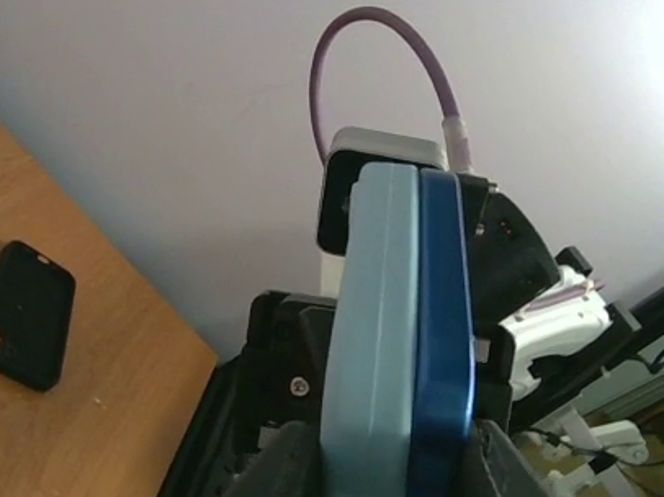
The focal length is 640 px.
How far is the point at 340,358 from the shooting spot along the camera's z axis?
0.296 feet

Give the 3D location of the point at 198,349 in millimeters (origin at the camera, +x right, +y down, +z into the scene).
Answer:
(-163, 124, 811)

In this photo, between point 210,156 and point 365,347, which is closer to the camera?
point 365,347

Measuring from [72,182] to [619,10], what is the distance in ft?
2.269

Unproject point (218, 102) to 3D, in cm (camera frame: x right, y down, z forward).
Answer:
(-13.6, -17.7, 77.8)

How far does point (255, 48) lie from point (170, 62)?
10.3 cm

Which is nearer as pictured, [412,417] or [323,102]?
[412,417]

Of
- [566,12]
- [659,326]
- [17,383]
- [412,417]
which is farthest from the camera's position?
[659,326]

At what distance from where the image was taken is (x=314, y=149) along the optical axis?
79.0 cm

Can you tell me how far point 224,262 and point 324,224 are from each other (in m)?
0.618

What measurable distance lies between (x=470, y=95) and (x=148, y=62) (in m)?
0.387

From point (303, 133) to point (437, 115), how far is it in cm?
16.5

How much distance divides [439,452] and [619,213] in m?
0.801

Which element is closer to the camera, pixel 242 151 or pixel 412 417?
pixel 412 417

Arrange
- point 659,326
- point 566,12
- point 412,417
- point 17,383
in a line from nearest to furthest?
1. point 412,417
2. point 17,383
3. point 566,12
4. point 659,326

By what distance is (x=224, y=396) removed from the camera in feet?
2.523

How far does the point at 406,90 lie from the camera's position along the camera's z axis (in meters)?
0.764

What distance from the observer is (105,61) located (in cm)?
76.8

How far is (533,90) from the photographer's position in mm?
756

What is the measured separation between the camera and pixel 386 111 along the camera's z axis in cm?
77.2

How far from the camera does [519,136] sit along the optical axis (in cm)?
77.4

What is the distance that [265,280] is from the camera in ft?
2.758

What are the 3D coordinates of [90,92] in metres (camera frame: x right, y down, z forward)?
(-0.287, -0.187, 0.778)
